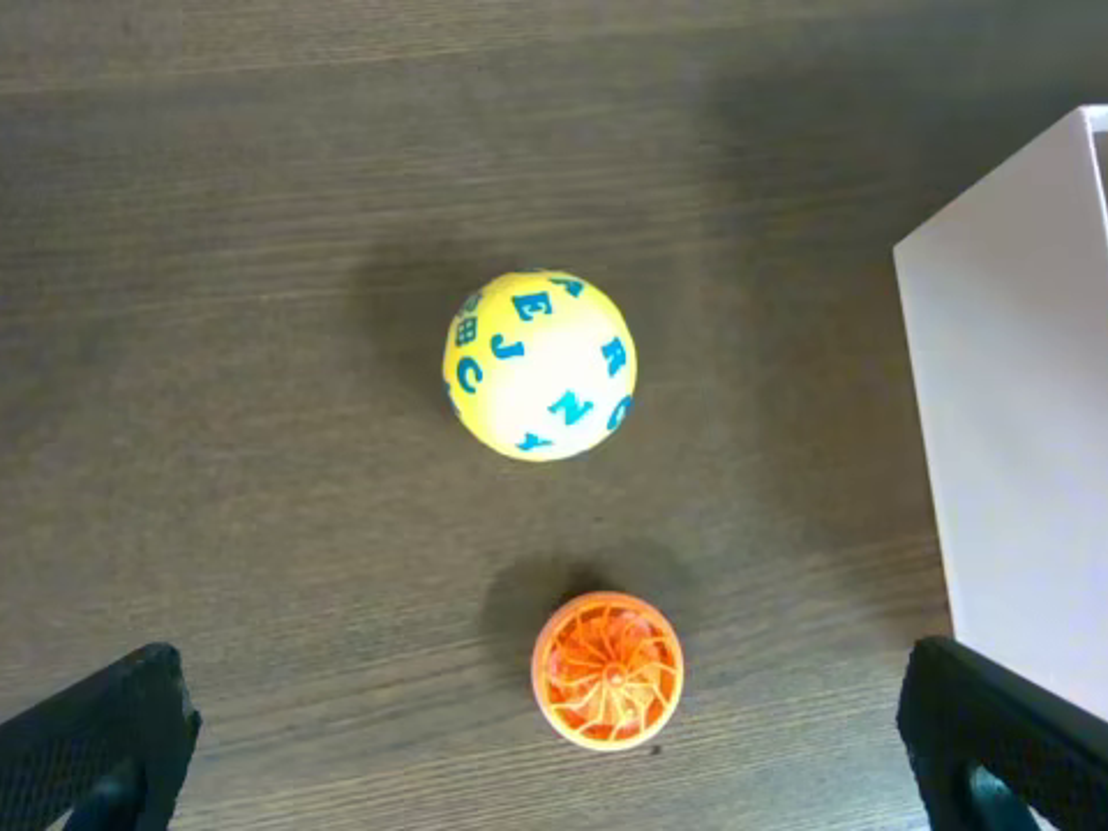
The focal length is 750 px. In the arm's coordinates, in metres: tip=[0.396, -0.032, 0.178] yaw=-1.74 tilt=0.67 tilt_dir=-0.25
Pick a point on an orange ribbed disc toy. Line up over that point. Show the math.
Orange ribbed disc toy: pixel (605, 659)
Where the gripper would land: (519, 615)
Offset right in the picture ≈ 0.028 m
Offset up in the picture ≈ -0.012 m
Picture right, in the arm's axes = (cos(yaw), sin(yaw)) = (cos(-1.74), sin(-1.74)) = (-0.168, -0.986)
Picture up, in the arm's axes = (-sin(yaw), cos(yaw)) = (0.986, -0.168)
Move = offset right × picture right + offset up × picture up = 0.028 × (-0.168, -0.986) + (-0.012) × (0.986, -0.168) = (-0.017, -0.026) m
Target = tip + move = (0.396, -0.032) + (-0.017, -0.026) = (0.379, -0.058) m
Distance to move = √((-0.017)² + (-0.026)²) = 0.031 m
Lined up already (within 0.02 m)? 0.031 ≥ 0.02, so no
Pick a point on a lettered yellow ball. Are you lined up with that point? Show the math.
Lettered yellow ball: pixel (538, 349)
Where the gripper would land: (519, 615)
Offset right in the picture ≈ 0.003 m
Offset up in the picture ≈ 0.083 m
Picture right, in the arm's axes = (cos(yaw), sin(yaw)) = (cos(-1.74), sin(-1.74)) = (-0.168, -0.986)
Picture up, in the arm's axes = (-sin(yaw), cos(yaw)) = (0.986, -0.168)
Move = offset right × picture right + offset up × picture up = 0.003 × (-0.168, -0.986) + 0.083 × (0.986, -0.168) = (0.081, -0.017) m
Target = tip + move = (0.396, -0.032) + (0.081, -0.017) = (0.477, -0.049) m
Distance to move = √(0.081² + (-0.017)²) = 0.083 m
Lined up (within 0.02 m)? 0.083 ≥ 0.02, so no
